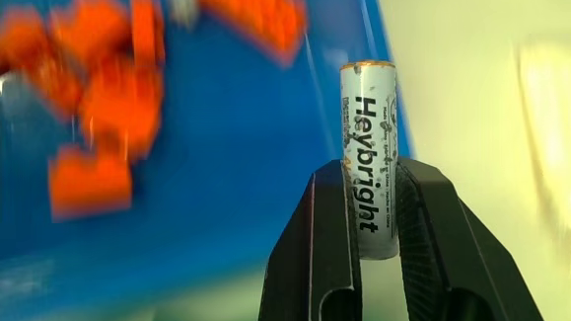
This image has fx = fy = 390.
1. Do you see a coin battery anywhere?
No.
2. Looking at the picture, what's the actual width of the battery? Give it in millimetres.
Approximately 12 millimeters.
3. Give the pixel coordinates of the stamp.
This image doesn't seem to have a stamp in it.
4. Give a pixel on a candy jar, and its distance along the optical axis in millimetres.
I can't find the candy jar in this picture.
